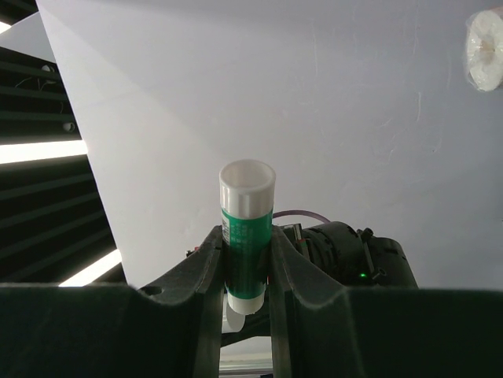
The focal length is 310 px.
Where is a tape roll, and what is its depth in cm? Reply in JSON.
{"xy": [484, 41], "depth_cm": 42.0}
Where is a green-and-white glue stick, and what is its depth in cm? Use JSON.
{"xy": [247, 180], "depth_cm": 10.5}
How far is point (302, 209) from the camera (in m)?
0.72
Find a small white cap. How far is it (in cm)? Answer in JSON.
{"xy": [244, 306], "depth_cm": 13.5}
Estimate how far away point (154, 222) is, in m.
0.82
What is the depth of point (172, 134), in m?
0.75
